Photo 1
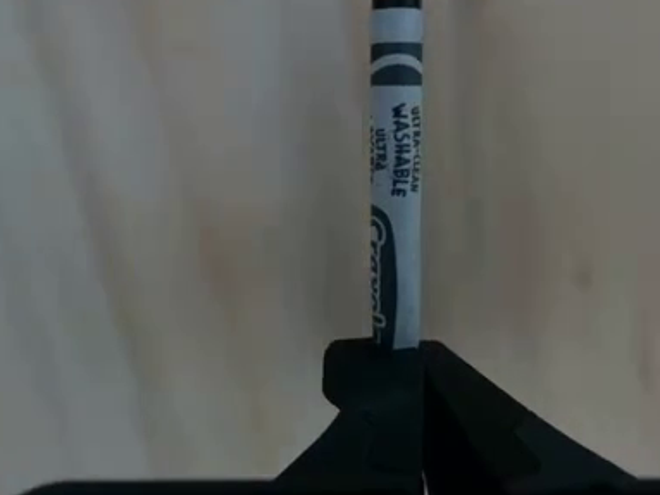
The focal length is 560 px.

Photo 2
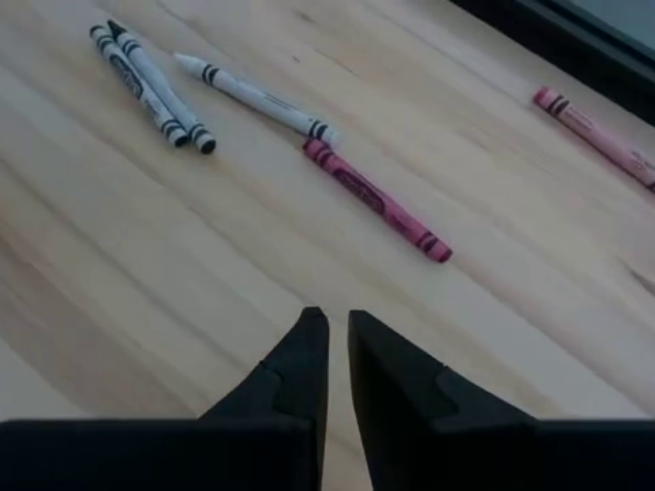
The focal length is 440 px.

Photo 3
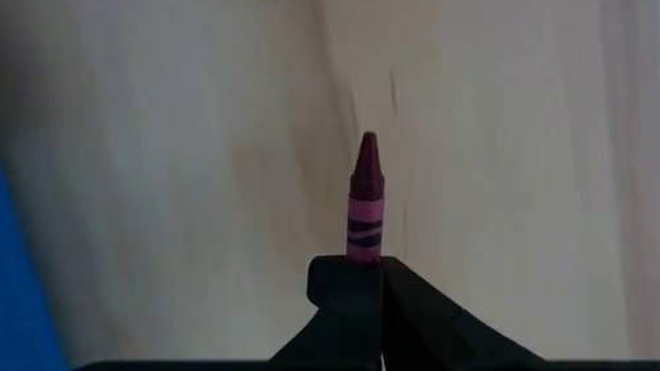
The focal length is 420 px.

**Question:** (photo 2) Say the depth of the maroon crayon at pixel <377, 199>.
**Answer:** 20.2 cm

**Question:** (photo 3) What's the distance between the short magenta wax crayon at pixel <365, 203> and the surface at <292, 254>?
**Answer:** 7.6 cm

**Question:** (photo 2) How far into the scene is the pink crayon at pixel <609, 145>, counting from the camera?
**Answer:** 22.4 cm

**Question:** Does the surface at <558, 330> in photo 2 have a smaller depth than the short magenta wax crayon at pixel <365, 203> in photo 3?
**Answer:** no

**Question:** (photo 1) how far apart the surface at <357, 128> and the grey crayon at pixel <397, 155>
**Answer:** 2.3 cm

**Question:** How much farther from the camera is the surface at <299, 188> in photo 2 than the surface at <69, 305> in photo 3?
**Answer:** 4.6 cm

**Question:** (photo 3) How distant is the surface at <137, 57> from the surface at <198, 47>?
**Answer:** 2.1 cm

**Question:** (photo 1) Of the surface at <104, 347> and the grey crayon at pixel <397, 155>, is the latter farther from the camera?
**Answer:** no

